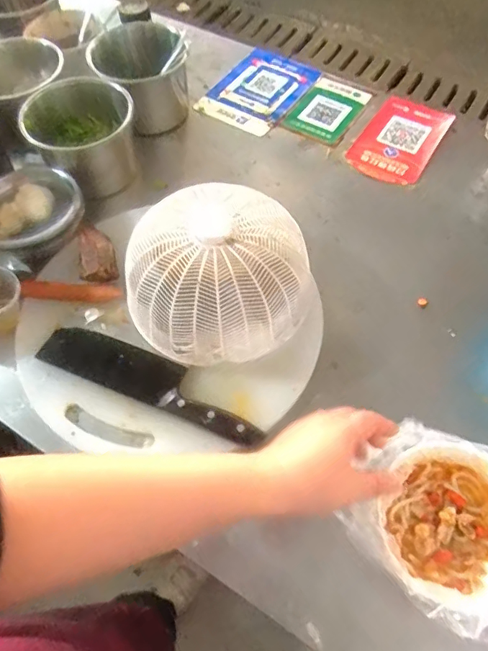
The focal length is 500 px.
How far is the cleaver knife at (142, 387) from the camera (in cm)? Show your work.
Edges: (45, 340), (265, 436)
Physical size across the line of sight ≈ 28.3 cm
Apparent size = √((265 - 45)² + (436 - 340)²) = 240 px
Distance = focal length · physical size / apparent size = 500 · 28.3 / 240 = 59.0 cm
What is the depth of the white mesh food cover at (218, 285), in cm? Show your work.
Edges: (124, 274), (312, 275)
Physical size across the line of sight ≈ 22.6 cm
Apparent size = √((312 - 124)² + (275 - 274)²) = 188 px
Distance = focal length · physical size / apparent size = 500 · 22.6 / 188 = 60.1 cm
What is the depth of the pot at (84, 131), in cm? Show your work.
Edges: (87, 76), (87, 200)
Physical size across the line of sight ≈ 18.6 cm
Apparent size = 200 - 76 = 124 px
Distance = focal length · physical size / apparent size = 500 · 18.6 / 124 = 75.0 cm
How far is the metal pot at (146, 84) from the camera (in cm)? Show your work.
Edges: (141, 21), (141, 135)
Physical size across the line of sight ≈ 18.7 cm
Apparent size = 135 - 21 = 114 px
Distance = focal length · physical size / apparent size = 500 · 18.7 / 114 = 82.0 cm
